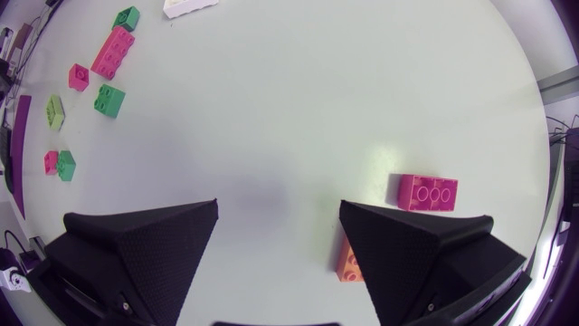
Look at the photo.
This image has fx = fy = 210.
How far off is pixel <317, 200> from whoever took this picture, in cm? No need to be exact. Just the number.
17

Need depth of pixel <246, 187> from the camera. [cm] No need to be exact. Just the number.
17

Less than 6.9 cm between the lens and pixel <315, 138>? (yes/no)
No

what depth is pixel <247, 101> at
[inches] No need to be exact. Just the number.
7

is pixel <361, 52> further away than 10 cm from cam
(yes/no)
Yes

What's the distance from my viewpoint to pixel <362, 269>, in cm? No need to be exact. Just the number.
8

